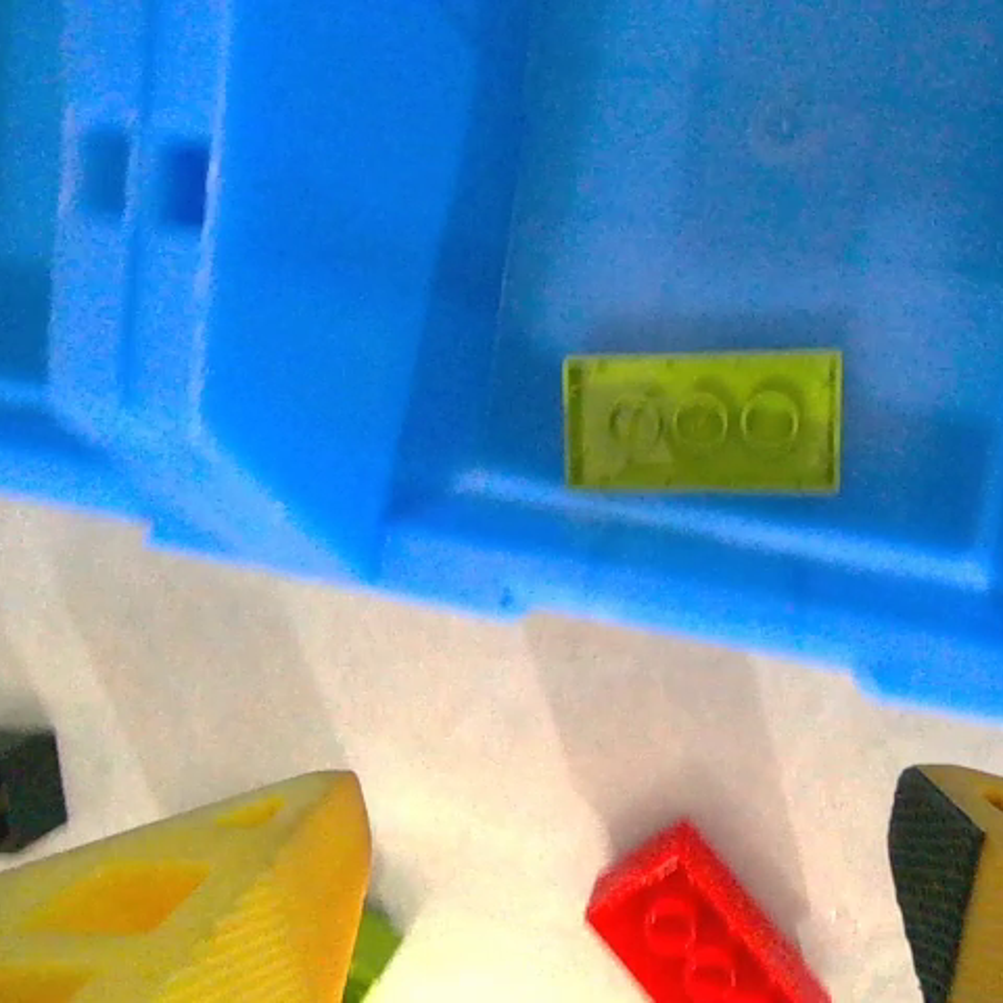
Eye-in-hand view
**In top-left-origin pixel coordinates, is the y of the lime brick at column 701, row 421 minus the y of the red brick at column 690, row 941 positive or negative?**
Negative.

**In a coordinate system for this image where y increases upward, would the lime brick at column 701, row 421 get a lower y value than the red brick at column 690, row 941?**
No.

